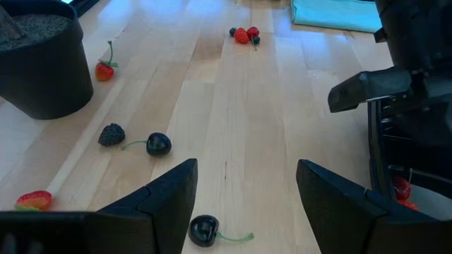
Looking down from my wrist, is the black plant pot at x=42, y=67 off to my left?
yes

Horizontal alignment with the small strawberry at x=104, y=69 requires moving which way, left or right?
For the small strawberry at x=104, y=69, it's left.

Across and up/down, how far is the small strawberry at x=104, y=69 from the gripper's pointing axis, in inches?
Go 7.1 in to the left and 1.0 in up.

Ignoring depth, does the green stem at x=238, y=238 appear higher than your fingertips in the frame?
No.

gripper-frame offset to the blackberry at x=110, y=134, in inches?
The TCP reaches the blackberry at x=110, y=134 after a tool-frame translation of 5.3 in to the left, 1.2 in down and 5.0 in forward.

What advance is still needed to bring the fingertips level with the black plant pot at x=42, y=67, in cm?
I'd say 12.7 cm.

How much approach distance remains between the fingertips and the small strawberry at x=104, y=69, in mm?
Something like 225 mm.

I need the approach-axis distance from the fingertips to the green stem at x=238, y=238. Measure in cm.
Roughly 5.4 cm ahead of the tips.

